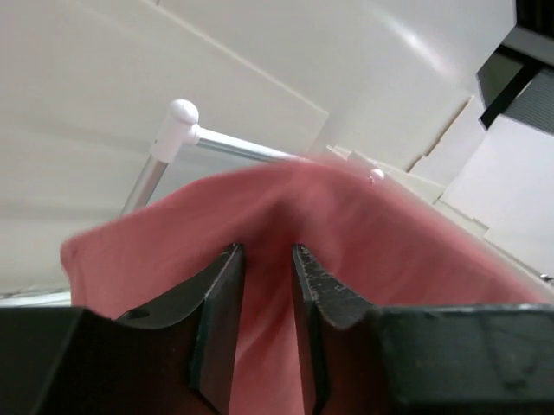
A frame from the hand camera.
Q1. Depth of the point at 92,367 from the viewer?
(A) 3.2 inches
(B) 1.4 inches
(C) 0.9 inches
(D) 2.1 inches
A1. B

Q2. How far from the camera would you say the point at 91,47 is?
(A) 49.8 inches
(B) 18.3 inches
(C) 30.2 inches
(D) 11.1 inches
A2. B

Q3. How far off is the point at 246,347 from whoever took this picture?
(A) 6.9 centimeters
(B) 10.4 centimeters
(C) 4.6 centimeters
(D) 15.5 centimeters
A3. D

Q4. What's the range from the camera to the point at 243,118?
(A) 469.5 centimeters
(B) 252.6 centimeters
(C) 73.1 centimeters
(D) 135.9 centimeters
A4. C

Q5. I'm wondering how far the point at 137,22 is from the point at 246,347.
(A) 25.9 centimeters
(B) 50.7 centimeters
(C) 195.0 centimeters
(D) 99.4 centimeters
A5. B

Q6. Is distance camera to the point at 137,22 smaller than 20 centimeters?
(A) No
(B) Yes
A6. A

